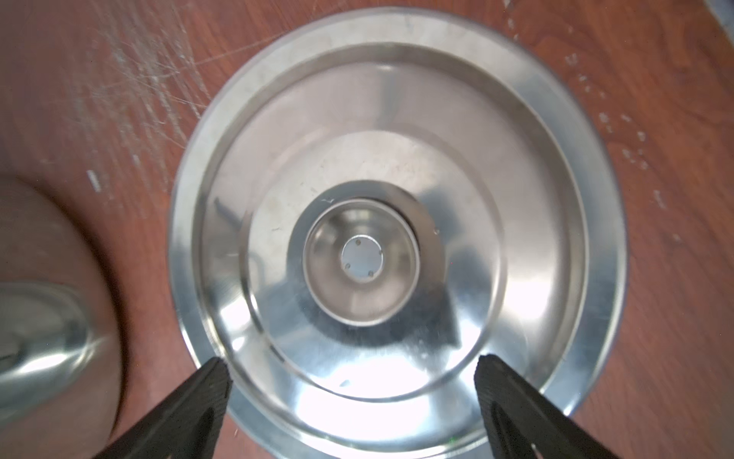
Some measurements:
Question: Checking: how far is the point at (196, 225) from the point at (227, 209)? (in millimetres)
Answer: 23

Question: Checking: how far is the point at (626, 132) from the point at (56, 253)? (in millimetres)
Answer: 321

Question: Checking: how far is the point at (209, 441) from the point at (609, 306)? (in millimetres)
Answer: 175

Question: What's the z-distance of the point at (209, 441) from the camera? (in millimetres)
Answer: 83

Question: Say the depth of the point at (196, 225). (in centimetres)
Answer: 15.3

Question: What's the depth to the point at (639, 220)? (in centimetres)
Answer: 12.4

